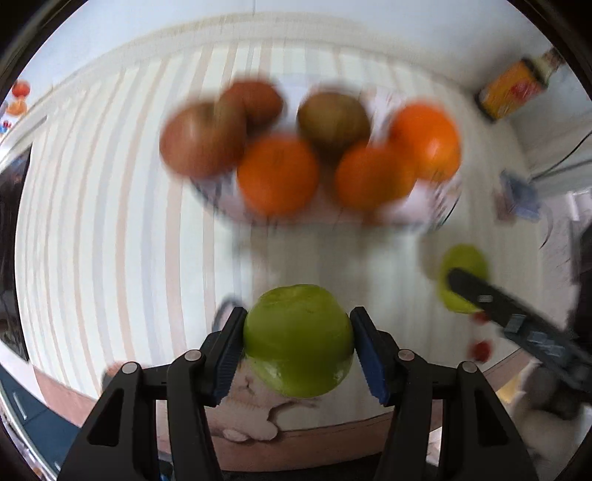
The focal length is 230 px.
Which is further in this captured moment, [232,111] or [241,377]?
[241,377]

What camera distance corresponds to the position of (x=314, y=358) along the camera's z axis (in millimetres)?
91

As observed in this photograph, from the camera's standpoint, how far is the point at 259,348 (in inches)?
3.81

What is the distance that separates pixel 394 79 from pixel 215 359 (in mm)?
368

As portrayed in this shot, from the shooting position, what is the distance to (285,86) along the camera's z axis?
18.6 cm

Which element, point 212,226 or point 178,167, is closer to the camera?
point 178,167

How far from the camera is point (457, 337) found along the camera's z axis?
0.22 m

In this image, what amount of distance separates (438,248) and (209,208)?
0.24 metres

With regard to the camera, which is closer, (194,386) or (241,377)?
(194,386)

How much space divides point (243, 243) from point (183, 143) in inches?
3.98

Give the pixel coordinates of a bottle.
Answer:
(513, 91)

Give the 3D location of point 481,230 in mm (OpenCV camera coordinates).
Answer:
(253, -28, 235)

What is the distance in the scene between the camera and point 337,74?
0.723 feet

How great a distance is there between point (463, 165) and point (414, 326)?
228mm

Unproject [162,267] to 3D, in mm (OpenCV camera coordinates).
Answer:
(-127, 15, 185)

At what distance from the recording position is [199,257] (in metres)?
0.19

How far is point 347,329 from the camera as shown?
0.10 metres

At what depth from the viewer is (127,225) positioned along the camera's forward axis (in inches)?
7.16
